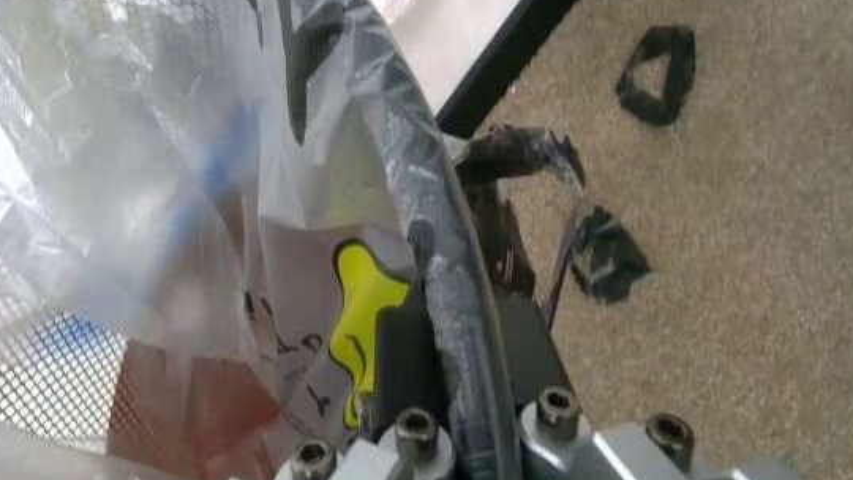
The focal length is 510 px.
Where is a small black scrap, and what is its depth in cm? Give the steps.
Position in the image: (675, 38)
Opposite edges: (630, 58), (690, 85)
Apparent span = √((690 - 630)² + (85 - 58)²) = 66 px
Physical span ≈ 5.5 cm
Distance from the camera = focal length × physical span / apparent span = 510 × 5.5 / 66 = 42.5 cm
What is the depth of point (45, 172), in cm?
17.2
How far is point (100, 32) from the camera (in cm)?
14.8
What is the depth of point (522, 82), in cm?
52.9
